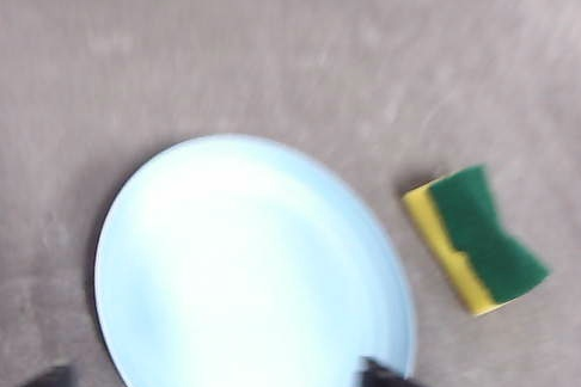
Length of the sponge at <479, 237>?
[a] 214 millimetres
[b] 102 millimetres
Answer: b
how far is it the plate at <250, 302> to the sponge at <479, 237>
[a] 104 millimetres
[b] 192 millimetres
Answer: b
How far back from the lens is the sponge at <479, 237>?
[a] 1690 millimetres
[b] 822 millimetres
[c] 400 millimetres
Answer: c
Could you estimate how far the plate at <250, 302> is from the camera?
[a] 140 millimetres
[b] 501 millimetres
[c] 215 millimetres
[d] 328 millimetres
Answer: d
